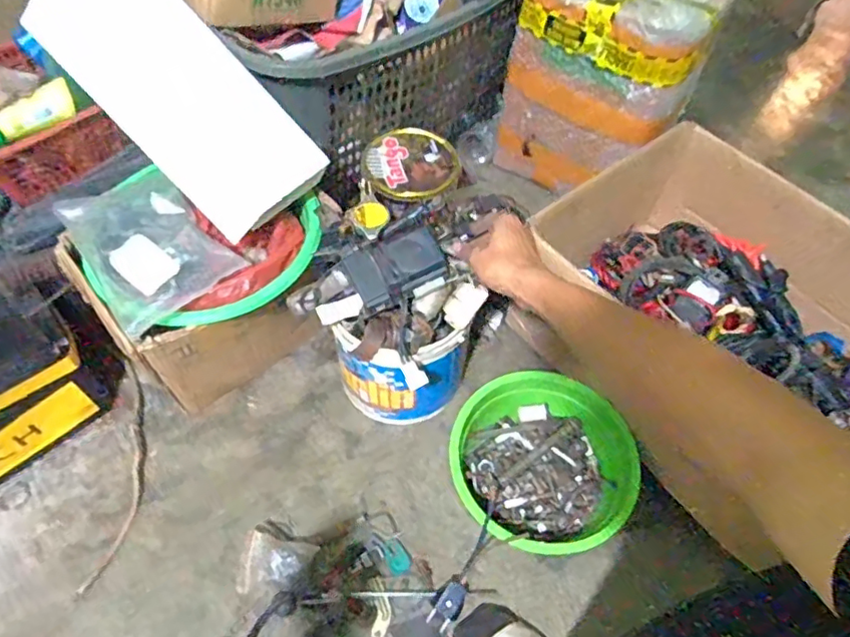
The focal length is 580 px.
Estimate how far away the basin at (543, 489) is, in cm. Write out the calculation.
Opposite edges: (448, 463), (641, 463)
Actual size ≈ 24.6 cm
Apparent size = 641 - 448 = 193 px
Depth = focal length · actual size / apparent size = 580 · 24.6 / 193 = 73.9 cm
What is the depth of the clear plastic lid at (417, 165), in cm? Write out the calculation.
Opposite edges: (360, 165), (461, 165)
Actual size ≈ 15.4 cm
Apparent size = 461 - 360 = 101 px
Depth = focal length · actual size / apparent size = 580 · 15.4 / 101 = 88.4 cm
